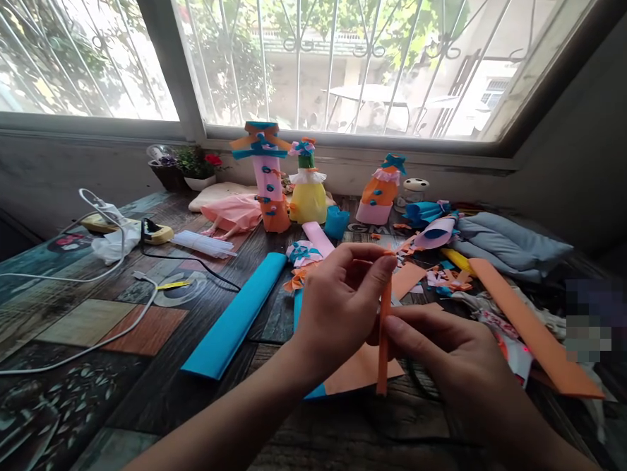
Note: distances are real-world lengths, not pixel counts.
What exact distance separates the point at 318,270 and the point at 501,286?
1.251 feet

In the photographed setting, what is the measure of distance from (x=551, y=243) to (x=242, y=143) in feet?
2.128

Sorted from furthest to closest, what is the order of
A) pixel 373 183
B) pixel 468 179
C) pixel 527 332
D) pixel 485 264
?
pixel 468 179
pixel 373 183
pixel 485 264
pixel 527 332

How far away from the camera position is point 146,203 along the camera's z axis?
2.152 ft

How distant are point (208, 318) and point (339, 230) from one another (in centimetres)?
33.0

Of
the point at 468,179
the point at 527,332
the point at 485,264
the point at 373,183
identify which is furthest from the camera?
the point at 468,179

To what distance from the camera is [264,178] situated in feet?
1.408

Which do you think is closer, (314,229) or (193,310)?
(193,310)

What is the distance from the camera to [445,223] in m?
0.468

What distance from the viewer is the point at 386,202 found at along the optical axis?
54.4 centimetres

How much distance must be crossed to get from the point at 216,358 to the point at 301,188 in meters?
0.435

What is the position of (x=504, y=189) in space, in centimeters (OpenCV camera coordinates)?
(60.3, -19.5, 68.0)

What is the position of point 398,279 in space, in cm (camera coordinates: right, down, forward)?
(15.9, 10.8, 41.4)

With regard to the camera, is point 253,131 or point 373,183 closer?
point 253,131

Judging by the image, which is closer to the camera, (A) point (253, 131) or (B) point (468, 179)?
(A) point (253, 131)

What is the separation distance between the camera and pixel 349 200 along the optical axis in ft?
2.413

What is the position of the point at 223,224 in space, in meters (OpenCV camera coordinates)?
(-0.224, -0.037, 0.553)

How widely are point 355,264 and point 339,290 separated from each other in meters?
0.050

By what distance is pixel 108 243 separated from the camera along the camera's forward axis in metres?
0.449

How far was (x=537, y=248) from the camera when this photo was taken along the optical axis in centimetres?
43.6

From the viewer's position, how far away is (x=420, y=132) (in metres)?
3.358

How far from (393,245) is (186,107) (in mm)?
759

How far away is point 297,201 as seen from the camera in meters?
0.543
